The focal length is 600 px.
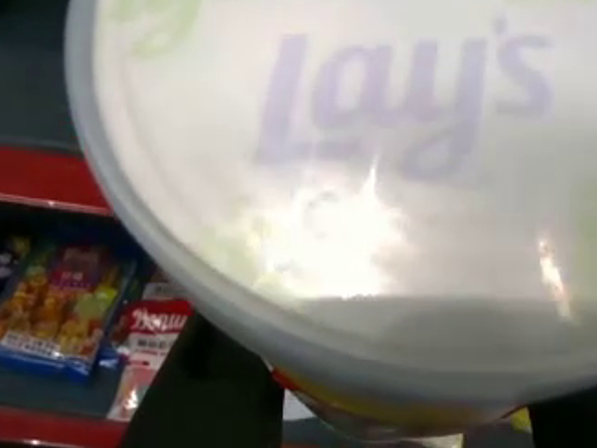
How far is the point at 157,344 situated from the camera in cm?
78.0

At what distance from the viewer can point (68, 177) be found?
46.1 centimetres

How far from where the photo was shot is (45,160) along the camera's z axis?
46.3cm

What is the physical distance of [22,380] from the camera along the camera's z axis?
0.771m

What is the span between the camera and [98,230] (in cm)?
91.0

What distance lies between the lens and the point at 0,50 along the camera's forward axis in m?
0.568
